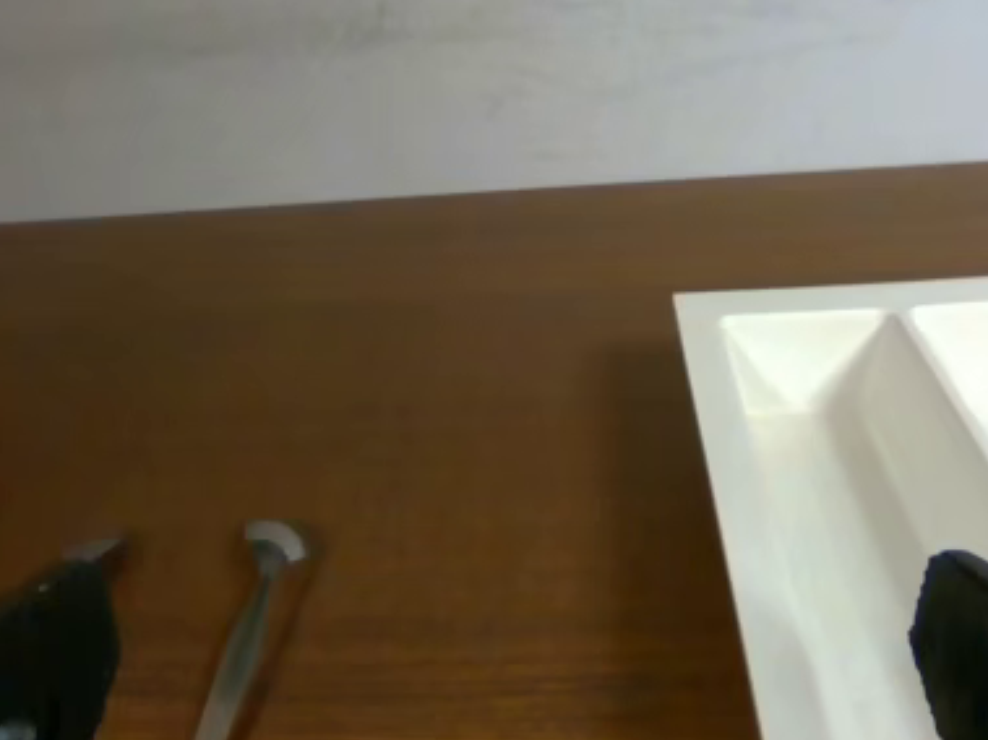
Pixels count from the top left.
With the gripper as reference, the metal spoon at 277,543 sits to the left.
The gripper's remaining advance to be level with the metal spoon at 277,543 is 7.4 inches.
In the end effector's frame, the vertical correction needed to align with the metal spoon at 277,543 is 6.3 inches down.
